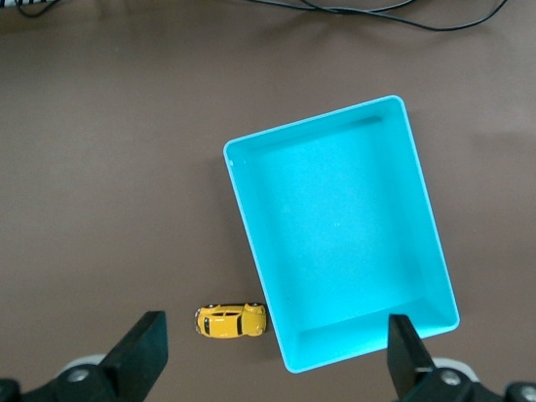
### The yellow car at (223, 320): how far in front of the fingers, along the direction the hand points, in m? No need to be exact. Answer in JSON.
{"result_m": 0.38}

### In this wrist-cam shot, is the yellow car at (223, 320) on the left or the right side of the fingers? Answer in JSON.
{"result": "left"}

